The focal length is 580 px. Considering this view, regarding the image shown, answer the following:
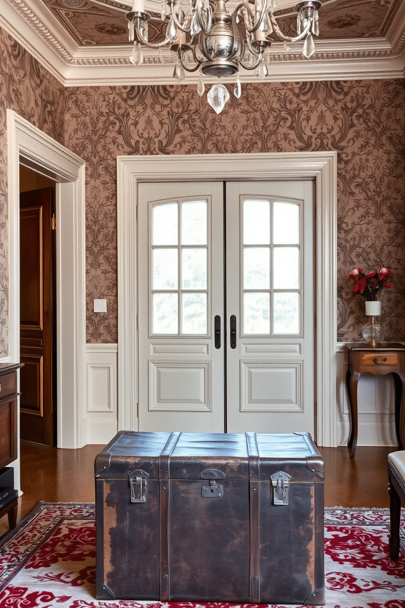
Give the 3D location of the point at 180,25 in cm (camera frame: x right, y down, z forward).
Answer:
(-9, -108, 229)

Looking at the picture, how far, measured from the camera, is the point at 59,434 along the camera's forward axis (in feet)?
17.0

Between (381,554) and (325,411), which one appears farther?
(325,411)

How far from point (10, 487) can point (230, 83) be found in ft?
12.4

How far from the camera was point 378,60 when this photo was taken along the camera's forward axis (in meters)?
4.97

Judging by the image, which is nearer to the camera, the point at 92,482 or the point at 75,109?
the point at 92,482

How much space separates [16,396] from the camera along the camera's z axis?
333 cm

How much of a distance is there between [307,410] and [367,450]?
61cm

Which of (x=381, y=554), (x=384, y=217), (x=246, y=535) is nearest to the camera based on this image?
(x=246, y=535)

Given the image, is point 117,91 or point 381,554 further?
point 117,91

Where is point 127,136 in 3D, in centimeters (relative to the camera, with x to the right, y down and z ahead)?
(-67, -149, 523)

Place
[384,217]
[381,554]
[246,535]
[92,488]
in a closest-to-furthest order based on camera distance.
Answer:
[246,535], [381,554], [92,488], [384,217]

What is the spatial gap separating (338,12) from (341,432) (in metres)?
3.38

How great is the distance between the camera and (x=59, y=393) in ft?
17.0

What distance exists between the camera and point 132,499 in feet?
7.89

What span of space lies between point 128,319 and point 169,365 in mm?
550

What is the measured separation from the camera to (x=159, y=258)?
5295 millimetres

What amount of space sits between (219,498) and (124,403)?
294 cm

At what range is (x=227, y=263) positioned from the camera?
5210mm

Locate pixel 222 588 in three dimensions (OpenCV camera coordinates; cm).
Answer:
(8, 118, 240)

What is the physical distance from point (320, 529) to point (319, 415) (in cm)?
280

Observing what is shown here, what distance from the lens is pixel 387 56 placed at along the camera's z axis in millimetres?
4925

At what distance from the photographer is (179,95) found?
5.17 m
